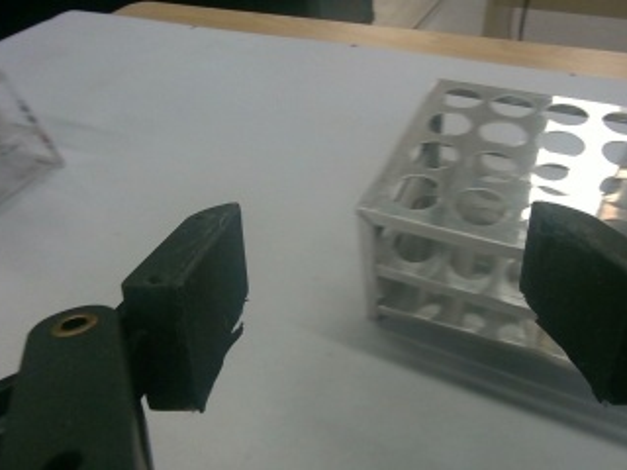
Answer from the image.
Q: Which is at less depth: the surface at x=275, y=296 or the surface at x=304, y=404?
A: The surface at x=304, y=404.
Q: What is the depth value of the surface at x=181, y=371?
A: 7.3 centimetres.
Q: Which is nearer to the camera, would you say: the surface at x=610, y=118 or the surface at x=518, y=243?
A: The surface at x=518, y=243.
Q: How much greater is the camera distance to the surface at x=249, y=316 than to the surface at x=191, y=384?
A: 14.1 centimetres.
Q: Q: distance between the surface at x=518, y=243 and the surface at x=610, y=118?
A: 9.1 centimetres.
